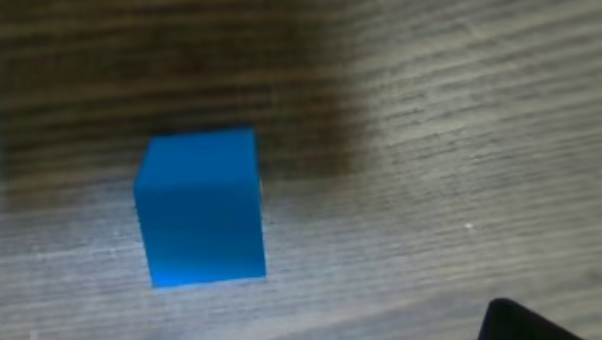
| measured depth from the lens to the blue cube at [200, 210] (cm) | 10.6 |
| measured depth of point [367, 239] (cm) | 14.6 |
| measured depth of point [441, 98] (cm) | 13.1 |
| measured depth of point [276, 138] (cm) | 13.0 |
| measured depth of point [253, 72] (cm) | 12.2 |
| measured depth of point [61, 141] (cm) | 12.3 |
